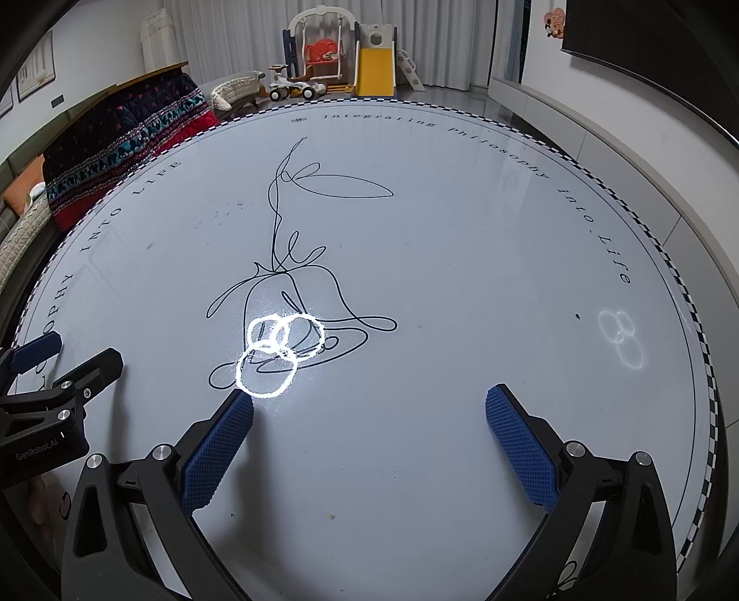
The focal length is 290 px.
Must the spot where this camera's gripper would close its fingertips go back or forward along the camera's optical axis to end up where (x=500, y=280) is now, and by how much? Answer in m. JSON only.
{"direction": "forward", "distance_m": 0.022}

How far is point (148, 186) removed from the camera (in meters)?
0.256

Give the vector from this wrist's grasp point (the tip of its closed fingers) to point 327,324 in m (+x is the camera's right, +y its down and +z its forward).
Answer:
(-0.021, -0.030, 0.006)

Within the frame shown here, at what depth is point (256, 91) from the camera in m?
1.772

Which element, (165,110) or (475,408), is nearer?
(475,408)

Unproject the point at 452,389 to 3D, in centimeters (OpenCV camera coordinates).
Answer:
(3.6, 3.3, 11.5)

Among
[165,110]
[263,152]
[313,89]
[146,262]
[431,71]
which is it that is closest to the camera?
[146,262]

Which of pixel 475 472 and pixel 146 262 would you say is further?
pixel 146 262

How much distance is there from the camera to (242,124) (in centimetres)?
36.0

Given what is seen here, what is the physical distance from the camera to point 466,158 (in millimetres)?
252

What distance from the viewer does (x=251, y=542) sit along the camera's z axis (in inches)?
2.99

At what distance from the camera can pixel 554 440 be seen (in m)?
0.065

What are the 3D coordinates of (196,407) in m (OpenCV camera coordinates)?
(-0.081, 0.044, 0.109)

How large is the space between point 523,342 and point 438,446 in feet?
0.225

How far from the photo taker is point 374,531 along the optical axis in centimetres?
8.2

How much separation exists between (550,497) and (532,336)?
0.307 ft

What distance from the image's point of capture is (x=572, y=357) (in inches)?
4.77

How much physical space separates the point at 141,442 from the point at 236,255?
127 millimetres

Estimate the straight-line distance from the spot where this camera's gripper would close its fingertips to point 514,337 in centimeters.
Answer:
7.5

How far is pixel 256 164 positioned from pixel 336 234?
0.159 meters

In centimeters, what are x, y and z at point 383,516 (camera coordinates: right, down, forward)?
(0.5, 7.6, 8.5)

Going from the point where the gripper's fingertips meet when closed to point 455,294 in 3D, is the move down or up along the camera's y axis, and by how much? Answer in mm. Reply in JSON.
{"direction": "up", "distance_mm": 46}

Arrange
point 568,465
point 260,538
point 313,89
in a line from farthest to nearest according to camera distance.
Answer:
point 313,89 > point 260,538 > point 568,465

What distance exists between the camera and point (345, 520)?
3.33 inches

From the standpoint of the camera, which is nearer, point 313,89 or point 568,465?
point 568,465

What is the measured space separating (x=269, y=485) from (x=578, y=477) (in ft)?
0.346

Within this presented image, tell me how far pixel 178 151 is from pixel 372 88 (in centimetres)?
227.7
